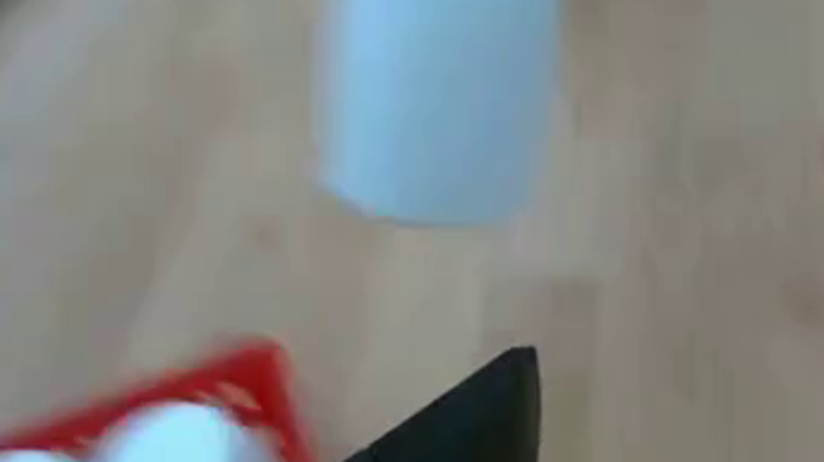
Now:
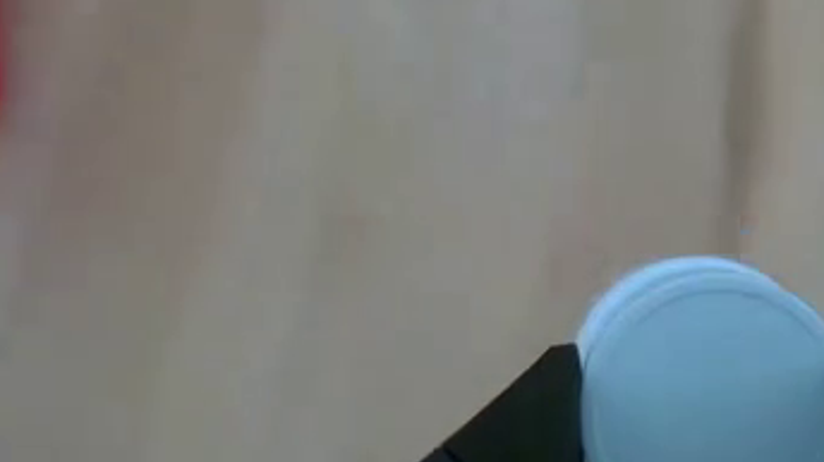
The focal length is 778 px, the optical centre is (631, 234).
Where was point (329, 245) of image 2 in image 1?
out of view
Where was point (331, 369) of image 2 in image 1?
out of view
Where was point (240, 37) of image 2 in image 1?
out of view
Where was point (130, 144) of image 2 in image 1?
out of view
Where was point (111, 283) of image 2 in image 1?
out of view
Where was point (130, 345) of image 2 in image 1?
out of view
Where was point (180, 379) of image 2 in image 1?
out of view
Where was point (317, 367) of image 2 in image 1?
out of view
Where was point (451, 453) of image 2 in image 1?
on the gripper
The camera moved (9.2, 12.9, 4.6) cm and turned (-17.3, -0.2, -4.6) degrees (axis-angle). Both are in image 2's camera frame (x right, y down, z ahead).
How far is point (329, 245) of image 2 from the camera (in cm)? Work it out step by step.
Match in image 1: out of view, so can't triangulate
Depth ≈ 20.8 cm
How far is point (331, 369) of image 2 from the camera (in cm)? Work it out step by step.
Match in image 1: out of view, so can't triangulate
Depth ≈ 19.9 cm
